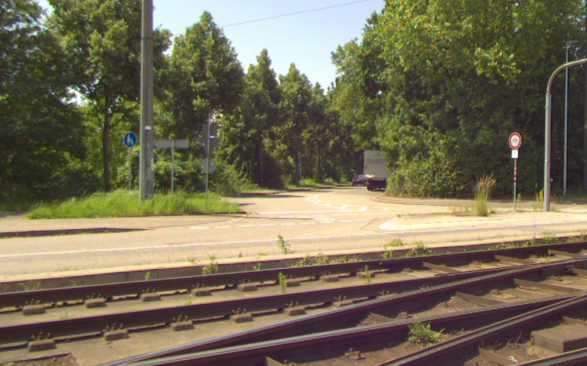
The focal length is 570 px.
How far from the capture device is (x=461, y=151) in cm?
3330

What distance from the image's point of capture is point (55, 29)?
25.1 metres

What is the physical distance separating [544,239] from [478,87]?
2516 cm

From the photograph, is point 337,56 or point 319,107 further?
point 319,107

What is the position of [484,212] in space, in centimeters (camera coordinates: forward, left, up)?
(1774, -602, -87)

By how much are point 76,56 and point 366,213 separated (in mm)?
15832

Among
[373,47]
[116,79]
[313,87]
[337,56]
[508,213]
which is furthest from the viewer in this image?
[313,87]

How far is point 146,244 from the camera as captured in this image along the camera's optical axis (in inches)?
451

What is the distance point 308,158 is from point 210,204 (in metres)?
56.2

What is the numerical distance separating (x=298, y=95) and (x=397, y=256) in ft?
173

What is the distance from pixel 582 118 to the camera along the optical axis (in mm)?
33781

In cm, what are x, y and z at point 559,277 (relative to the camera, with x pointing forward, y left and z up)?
(759, -360, -123)

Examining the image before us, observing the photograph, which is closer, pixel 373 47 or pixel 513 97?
pixel 513 97

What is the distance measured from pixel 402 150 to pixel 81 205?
23.6 m

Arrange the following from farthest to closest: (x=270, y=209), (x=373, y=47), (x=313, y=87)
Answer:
(x=313, y=87), (x=373, y=47), (x=270, y=209)

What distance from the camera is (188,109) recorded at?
1513 inches

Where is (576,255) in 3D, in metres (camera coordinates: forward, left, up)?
(9.33, -4.72, -1.16)

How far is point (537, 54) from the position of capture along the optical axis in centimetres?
3525

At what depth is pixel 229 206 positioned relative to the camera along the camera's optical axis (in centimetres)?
2103

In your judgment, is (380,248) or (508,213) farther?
(508,213)

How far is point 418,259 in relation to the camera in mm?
9595

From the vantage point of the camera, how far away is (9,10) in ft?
82.0

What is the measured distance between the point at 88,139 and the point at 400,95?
69.7ft
